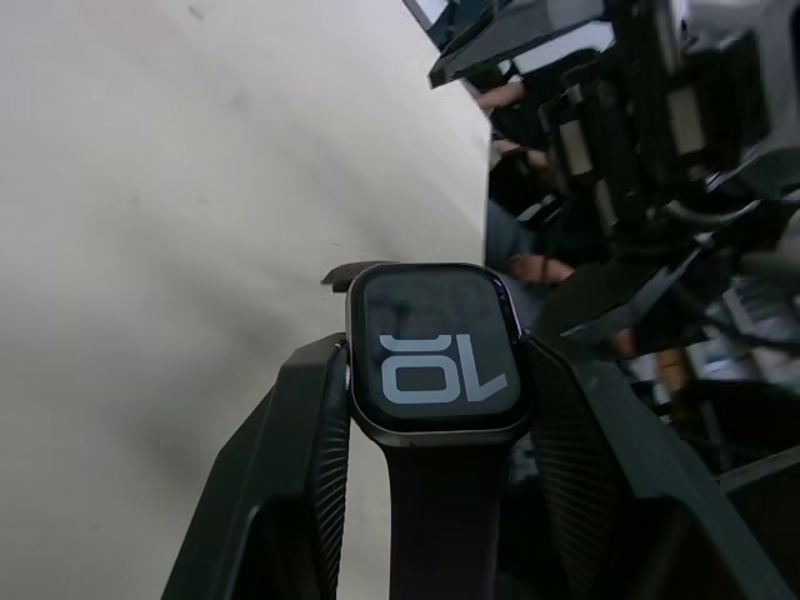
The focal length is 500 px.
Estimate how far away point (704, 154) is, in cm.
14.7
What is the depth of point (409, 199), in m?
0.354
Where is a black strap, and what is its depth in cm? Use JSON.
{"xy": [445, 488], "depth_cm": 8.8}
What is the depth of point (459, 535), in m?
0.088
